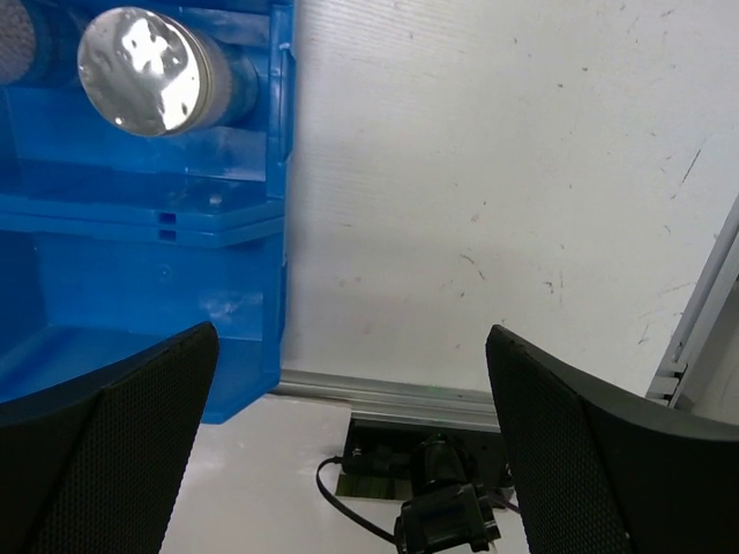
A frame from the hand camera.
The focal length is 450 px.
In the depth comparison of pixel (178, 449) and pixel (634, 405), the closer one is pixel (634, 405).
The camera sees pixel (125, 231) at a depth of 27.9 cm.
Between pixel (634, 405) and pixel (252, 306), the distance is 37.2 cm.
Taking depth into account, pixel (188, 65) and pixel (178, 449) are 17.7 cm apart.
